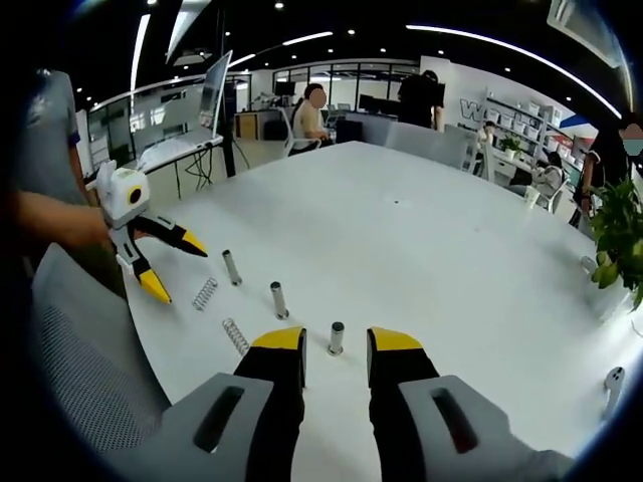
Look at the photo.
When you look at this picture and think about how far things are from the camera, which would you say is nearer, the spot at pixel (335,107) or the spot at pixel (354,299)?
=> The spot at pixel (354,299)
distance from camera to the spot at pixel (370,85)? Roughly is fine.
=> 4695 millimetres
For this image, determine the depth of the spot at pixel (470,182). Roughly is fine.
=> 739 millimetres
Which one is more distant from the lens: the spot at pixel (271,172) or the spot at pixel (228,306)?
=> The spot at pixel (271,172)
